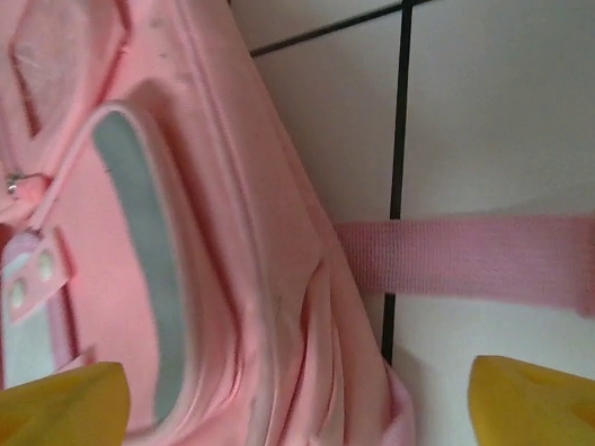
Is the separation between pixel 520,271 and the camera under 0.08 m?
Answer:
no
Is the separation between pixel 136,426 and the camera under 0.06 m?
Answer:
no
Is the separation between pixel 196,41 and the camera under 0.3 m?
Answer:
yes
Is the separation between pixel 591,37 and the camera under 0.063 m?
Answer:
no
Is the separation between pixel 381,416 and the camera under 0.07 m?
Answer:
no
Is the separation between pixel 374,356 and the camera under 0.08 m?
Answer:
no
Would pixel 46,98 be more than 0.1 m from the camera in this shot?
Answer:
yes
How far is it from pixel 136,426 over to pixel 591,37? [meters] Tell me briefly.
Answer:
Best guess: 0.177 m.
